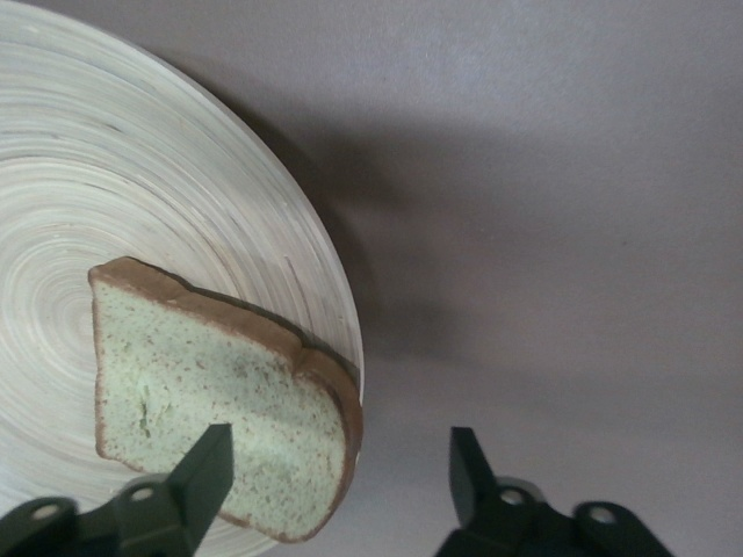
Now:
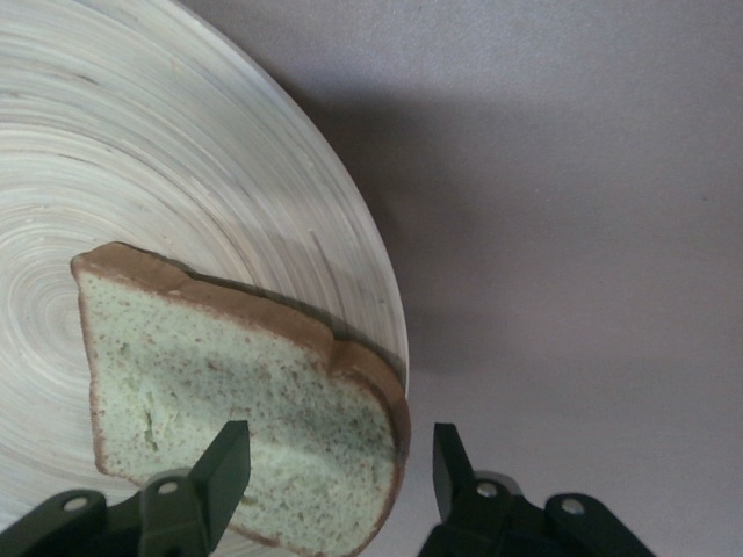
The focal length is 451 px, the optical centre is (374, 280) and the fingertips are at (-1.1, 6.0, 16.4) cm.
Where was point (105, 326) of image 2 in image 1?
[112, 327]
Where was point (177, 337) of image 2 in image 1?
[171, 338]
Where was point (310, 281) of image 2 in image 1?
[285, 297]
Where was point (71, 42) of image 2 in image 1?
[102, 100]
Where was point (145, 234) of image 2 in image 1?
[151, 252]
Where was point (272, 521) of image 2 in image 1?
[243, 503]
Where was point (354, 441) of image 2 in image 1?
[312, 433]
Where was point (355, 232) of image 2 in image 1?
[320, 259]
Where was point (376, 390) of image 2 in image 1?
[331, 390]
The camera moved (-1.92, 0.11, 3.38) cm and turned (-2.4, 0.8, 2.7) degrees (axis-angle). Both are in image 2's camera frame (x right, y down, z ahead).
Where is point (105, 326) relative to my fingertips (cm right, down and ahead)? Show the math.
In image 1: (112, 327)
Lens distortion: small
Corrected for the turn = (112, 327) rotated by (2.4, -0.8, -2.7) degrees = (107, 321)
Disparity in y = 321 - 326 = -5 px, too small to triangulate
Depth by eye ~ 17.7 cm
Right of the camera = (x - centre x) * depth / focal length = (105 - 374) * 17.7 / 451 = -10.6 cm
Down from the camera = (y - centre y) * depth / focal length = (326 - 280) * 17.7 / 451 = 1.8 cm
From the fingertips = (right, down, depth) - fingertips = (-10.6, 1.8, 17.7) - (-1.1, 6.0, 16.4) = (-9.5, -4.2, 1.3) cm
Between the fingers? no
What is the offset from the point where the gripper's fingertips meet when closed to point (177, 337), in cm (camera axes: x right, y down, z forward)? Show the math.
In image 1: (171, 338)
Lens distortion: small
Corrected for the turn = (171, 338) rotated by (2.4, -0.8, -2.7) degrees = (167, 329)
Disparity in x = 167 - 177 = -10 px
Pixels from centre = 167 - 374 = -207 px
Depth = (focal length * move right - pixels from centre * move ahead) / disparity = (451 * (-1.92) - (-207) * 3.38) / (-10) = (-865.92 - (-699.66)) / (-10) = -166.26 / (-10) = 16.6 cm
Right of the camera = (x - centre x) * depth / focal length = (177 - 374) * 16.6 / 451 = -7.3 cm
Down from the camera = (y - centre y) * depth / focal length = (337 - 280) * 16.6 / 451 = 2.1 cm
From the fingertips = (right, down, depth) - fingertips = (-7.3, 2.1, 16.6) - (-1.1, 6.0, 16.4) = (-6.2, -3.9, 0.2) cm
Between the fingers? no
